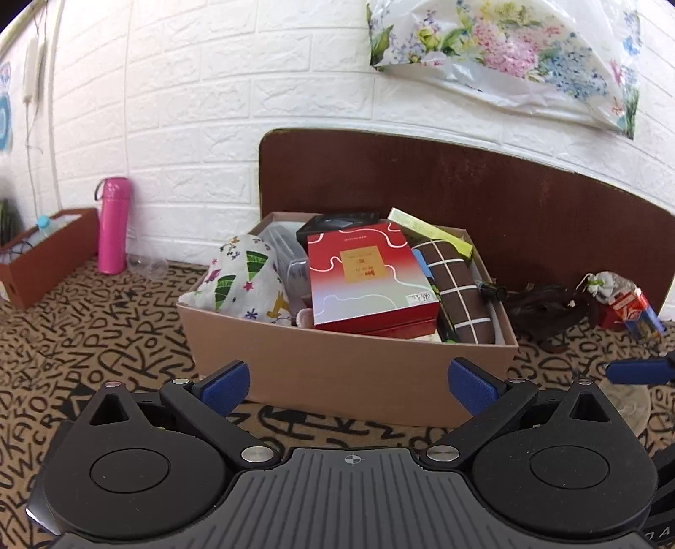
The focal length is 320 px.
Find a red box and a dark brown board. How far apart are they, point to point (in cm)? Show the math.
Red box: at (363, 275), depth ≈ 28.7 cm
Dark brown board: at (485, 182), depth ≈ 42.6 cm
Offset across the image ≈ 24.1 cm
Depth offset = 42.6 − 28.7 = 13.9 cm
Straight-line distance = √(offset across the image² + depth offset²) = √(24.1² + 13.9²) = 27.8 cm
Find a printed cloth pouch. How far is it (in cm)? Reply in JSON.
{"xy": [245, 279], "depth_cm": 28.1}
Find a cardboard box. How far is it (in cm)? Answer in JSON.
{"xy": [350, 372], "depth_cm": 25.8}
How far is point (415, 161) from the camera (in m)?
0.43
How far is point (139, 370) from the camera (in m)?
0.32
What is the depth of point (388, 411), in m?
0.28
